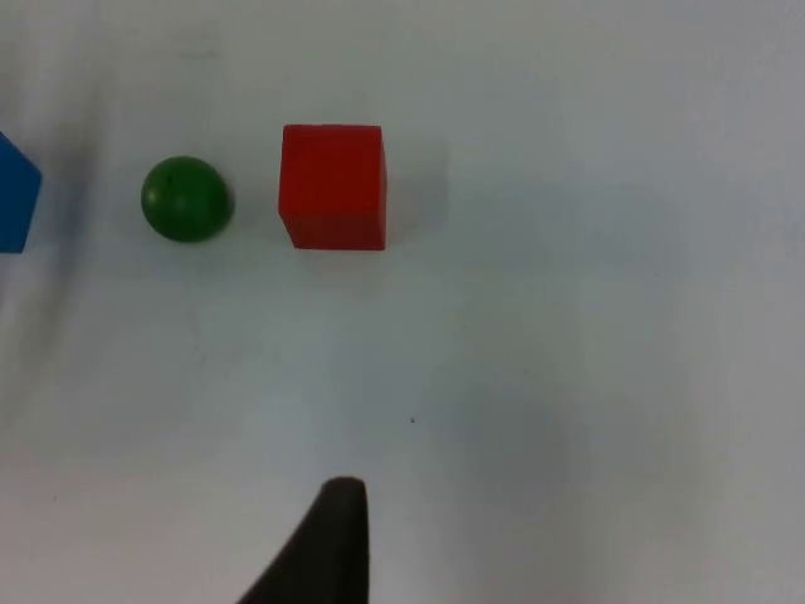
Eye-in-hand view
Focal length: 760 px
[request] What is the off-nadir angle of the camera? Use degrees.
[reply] 20 deg.
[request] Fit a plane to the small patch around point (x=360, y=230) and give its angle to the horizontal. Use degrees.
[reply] 84 deg.
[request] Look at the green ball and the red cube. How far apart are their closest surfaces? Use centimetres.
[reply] 3.4 cm.
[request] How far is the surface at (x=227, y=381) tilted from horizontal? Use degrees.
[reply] 0 deg.
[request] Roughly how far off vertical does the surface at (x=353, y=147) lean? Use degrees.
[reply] 85 deg.
